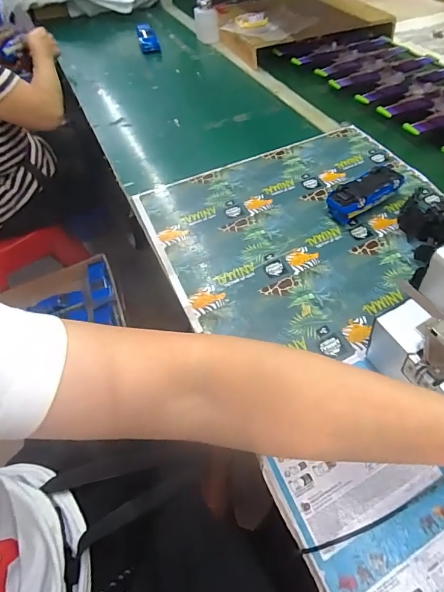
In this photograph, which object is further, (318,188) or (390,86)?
(390,86)

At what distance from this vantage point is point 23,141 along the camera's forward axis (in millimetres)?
954

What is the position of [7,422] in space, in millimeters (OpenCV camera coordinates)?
(-113, 68, 244)

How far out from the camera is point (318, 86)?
92.7 cm

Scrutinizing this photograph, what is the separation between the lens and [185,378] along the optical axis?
0.896ft

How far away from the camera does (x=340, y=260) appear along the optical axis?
1.735 ft

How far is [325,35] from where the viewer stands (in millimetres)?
978

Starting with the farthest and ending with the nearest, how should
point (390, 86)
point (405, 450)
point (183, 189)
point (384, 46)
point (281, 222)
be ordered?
point (384, 46) > point (390, 86) > point (183, 189) > point (281, 222) > point (405, 450)

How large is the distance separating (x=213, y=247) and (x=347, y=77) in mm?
607

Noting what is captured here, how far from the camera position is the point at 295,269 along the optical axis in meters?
0.53

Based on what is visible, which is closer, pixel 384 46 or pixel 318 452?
pixel 318 452

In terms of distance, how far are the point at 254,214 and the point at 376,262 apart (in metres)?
0.21

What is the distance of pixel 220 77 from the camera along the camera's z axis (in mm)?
977

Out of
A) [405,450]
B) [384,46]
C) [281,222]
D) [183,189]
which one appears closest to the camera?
[405,450]

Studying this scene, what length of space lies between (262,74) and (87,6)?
0.78 m

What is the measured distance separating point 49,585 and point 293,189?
57.1 centimetres

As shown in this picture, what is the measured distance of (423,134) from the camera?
677 mm

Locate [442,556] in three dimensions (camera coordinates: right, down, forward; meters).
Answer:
(0.188, 0.216, 0.317)

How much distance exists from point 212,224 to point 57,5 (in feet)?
4.04

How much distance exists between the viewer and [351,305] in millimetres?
477

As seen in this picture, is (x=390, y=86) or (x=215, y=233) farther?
(x=390, y=86)

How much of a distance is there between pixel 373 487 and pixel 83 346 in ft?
0.94

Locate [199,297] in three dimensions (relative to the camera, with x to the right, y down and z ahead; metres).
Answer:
(-0.023, -0.002, 0.528)
